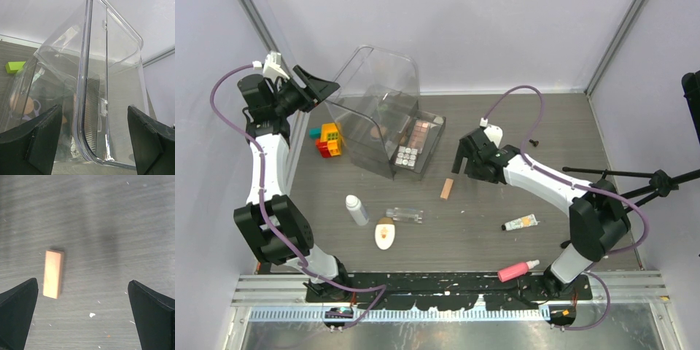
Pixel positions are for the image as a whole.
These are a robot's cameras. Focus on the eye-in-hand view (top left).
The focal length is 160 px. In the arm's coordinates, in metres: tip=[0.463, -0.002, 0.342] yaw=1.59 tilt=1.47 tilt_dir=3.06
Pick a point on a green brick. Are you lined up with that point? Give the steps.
Green brick: pixel (15, 66)
Going straight down, the gripper lands at: (85, 111)
Offset right in the image ≈ -0.029 m
Offset up in the image ≈ 0.214 m
Image right, in the arm's axes = (cos(yaw), sin(yaw)) = (cos(1.59), sin(1.59)) = (-0.019, 1.000)
Image up, in the arm's axes = (-sin(yaw), cos(yaw)) = (-1.000, -0.019)
Move = offset right × image right + offset up × image up = -0.029 × (-0.019, 1.000) + 0.214 × (-1.000, -0.019) = (-0.213, -0.033) m
Target = tip + move = (0.463, -0.002) + (-0.213, -0.033) = (0.250, -0.035) m
Distance to move = √((-0.213)² + (-0.033)²) = 0.216 m
Lined up (within 0.02 m)? 0.216 ≥ 0.02, so no
